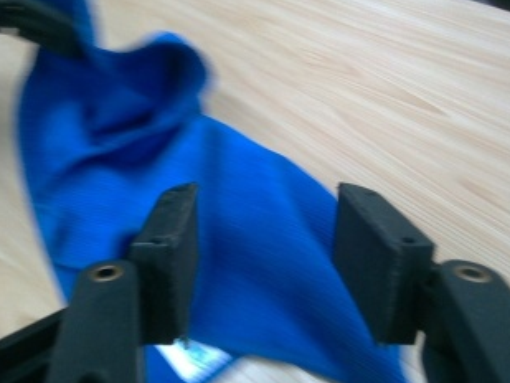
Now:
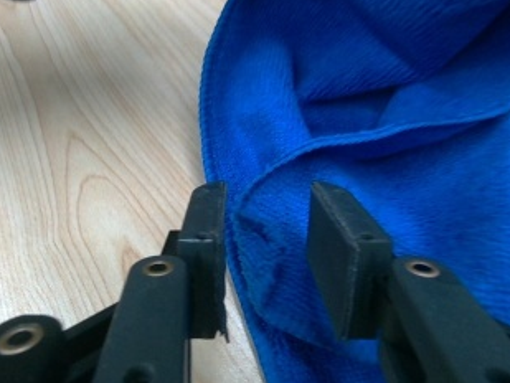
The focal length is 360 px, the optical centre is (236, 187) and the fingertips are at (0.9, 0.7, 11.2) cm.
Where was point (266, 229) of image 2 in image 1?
[48, 210]
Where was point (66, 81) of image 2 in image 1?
out of view
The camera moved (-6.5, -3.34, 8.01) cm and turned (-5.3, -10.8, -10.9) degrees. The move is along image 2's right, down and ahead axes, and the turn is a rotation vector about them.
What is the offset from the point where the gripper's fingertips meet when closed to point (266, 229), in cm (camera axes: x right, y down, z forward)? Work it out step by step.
Match in image 1: (48, 210)
Lens distortion: small
Without the rotation = (48, 210) rotated by (5.3, 10.8, 10.9) degrees = (129, 149)
Disparity in x = 129 − 266 = -137 px
Pixels from centre = 129 − 236 = -107 px
Depth = (focal length × move right − pixels from centre × move ahead) ÷ disparity = (360 × (-6.5) − (-107) × 8.01) ÷ (-137) = (-2340 − (-857.07)) ÷ (-137) = -1482.93 ÷ (-137) = 10.8 cm
Right of the camera = (x − centre x) × depth ÷ focal length = (266 − 236) × 10.8 ÷ 360 = 0.9 cm
Down from the camera = (y − centre y) × depth ÷ focal length = (229 − 187) × 10.8 ÷ 360 = 1.3 cm
From the fingertips = (right, down, depth) − fingertips = (0.9, 1.3, 10.8) − (0.9, 0.7, 11.2) = (0.0, 0.6, -0.4) cm
Is that point where the fingertips would close? yes
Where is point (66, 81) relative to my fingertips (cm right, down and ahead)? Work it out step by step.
Match in image 1: out of view, so can't triangulate
Depth by eye ≈ 20.0 cm
Right of the camera = (x − centre x) × depth ÷ focal length = (66 − 236) × 20.0 ÷ 360 = -9.4 cm
Down from the camera = (y − centre y) × depth ÷ focal length = (81 − 187) × 20.0 ÷ 360 = -5.9 cm
From the fingertips = (right, down, depth) − fingertips = (-9.4, -5.9, 20.0) − (0.9, 0.7, 11.2) = (-10.3, -6.6, 8.8) cm
Is that point where the fingertips would close? no
